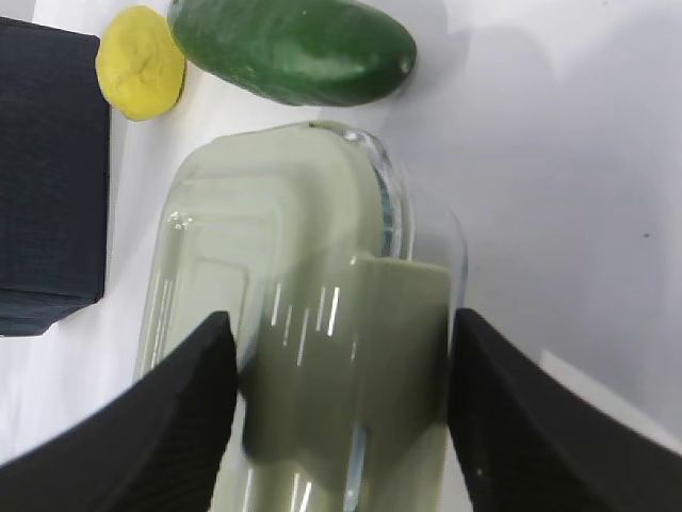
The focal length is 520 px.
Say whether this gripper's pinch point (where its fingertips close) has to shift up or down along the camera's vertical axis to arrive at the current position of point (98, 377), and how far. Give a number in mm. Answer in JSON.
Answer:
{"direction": "down", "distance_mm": 72}

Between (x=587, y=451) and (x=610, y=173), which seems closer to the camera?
(x=587, y=451)

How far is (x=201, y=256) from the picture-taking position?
0.143 metres

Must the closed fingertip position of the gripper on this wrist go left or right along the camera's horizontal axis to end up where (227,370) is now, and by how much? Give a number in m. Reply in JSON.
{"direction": "left", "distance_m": 0.023}

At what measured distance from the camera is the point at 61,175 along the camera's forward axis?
1.223ft

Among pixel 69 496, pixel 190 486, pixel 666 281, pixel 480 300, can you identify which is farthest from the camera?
pixel 480 300

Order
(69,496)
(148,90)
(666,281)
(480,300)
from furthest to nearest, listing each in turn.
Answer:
(148,90), (480,300), (666,281), (69,496)

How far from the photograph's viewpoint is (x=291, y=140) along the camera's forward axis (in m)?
0.126

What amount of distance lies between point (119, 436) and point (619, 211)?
0.114m

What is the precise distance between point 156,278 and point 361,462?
0.092 m

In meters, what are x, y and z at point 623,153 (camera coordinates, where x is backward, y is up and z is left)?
(-0.125, 0.020, -0.067)

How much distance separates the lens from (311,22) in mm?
176

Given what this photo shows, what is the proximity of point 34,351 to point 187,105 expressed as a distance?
0.328m

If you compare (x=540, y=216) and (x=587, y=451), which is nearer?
(x=587, y=451)

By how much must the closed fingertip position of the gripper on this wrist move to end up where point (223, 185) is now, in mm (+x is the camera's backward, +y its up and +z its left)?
(-18, 39, 31)

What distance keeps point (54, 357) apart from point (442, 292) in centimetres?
43.6

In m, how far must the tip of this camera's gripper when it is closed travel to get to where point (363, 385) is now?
0.022

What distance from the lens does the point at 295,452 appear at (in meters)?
0.103

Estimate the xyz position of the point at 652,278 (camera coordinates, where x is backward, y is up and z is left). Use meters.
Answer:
(-0.117, -0.009, -0.069)

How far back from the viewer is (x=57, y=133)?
14.96 inches

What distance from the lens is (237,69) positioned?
20.7 cm

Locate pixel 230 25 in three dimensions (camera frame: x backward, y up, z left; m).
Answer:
(-0.205, 0.082, 0.044)

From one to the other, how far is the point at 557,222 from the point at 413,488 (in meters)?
0.074

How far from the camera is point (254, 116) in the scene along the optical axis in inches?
10.12

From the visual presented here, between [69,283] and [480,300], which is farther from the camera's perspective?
[69,283]

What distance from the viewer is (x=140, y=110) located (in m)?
0.311

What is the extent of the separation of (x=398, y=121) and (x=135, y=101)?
19.1cm
